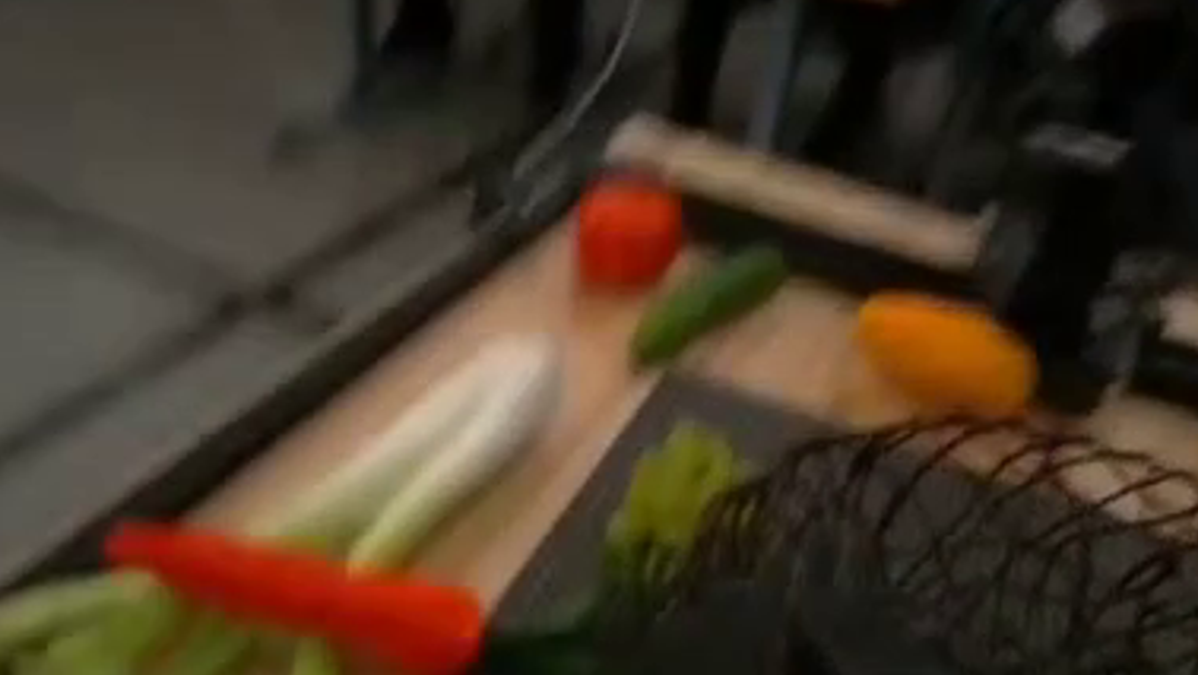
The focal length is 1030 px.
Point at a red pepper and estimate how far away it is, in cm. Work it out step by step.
Pixel: (397, 619)
Endpoints: (120, 526), (481, 646)
Span in the image = √((481 - 120)² + (646 - 526)²) = 380 px
Physical span ≈ 14.4 cm
Distance from the camera = focal length × physical span / span in the image = 1030 × 14.4 / 380 = 39.0 cm
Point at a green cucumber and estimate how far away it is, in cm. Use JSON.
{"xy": [733, 286], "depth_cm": 68.8}
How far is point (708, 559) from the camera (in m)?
0.404
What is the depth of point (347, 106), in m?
2.968
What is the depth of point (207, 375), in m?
1.900
